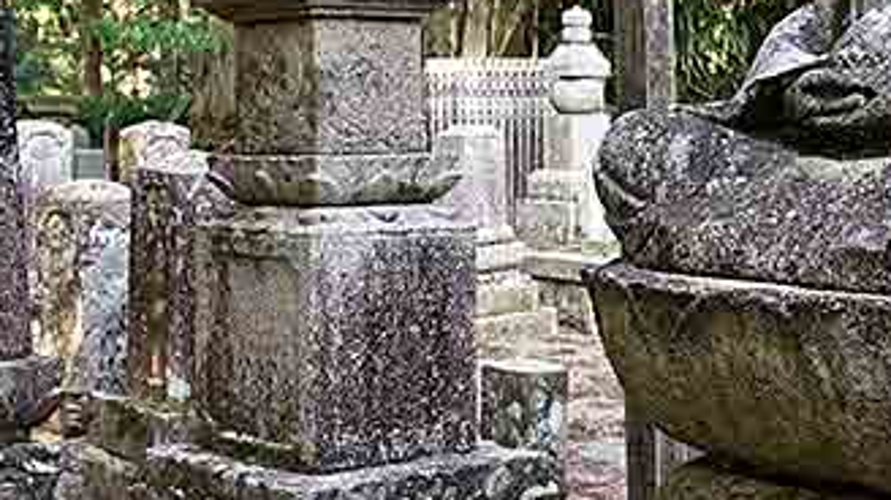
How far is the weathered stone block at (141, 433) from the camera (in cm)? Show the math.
Opposite edges: (86, 429), (184, 428)
True size ≈ 31.2 cm
Size in pixels = sqrt((184 - 86)^2 + (429 - 428)^2) = 98 px
Focal length ≈ 1830 px
Distance = focal length * true size / size in pixels = 1830 * 31.2 / 98 = 582.6 cm
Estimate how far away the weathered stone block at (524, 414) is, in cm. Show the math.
Opposite edges: (553, 361), (553, 458)
True size ≈ 29.5 cm
Size in pixels = 458 - 361 = 97 px
Distance = focal length * true size / size in pixels = 1830 * 29.5 / 97 = 556.5 cm
